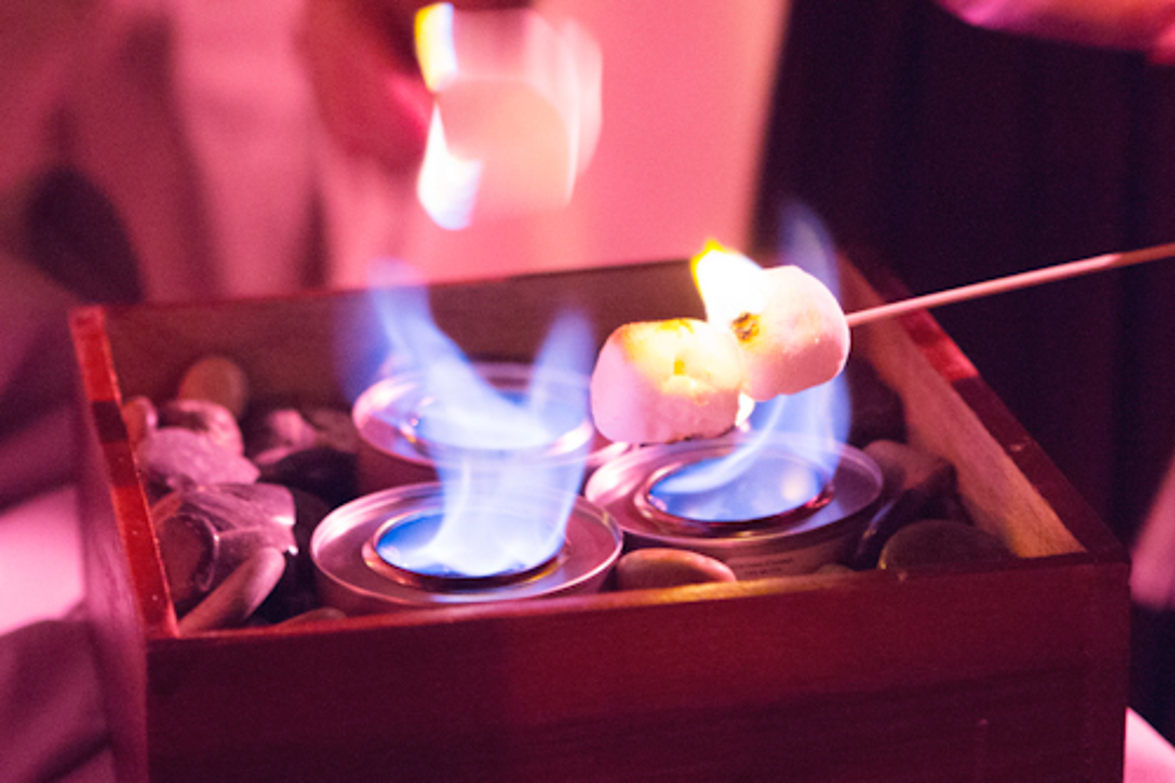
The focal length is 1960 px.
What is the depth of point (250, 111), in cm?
78.4
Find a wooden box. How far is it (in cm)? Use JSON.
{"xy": [616, 650], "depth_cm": 47.9}
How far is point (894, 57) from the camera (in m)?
0.746
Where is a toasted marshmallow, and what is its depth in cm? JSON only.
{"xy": [666, 382], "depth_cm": 47.1}
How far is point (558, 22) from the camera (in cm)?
77.1
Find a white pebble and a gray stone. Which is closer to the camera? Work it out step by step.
White pebble: pixel (217, 384), depth ≈ 67.4 cm
Gray stone: pixel (219, 534), depth ≈ 55.3 cm
Comparison: 55.3 < 67.4
Closer to the camera: gray stone
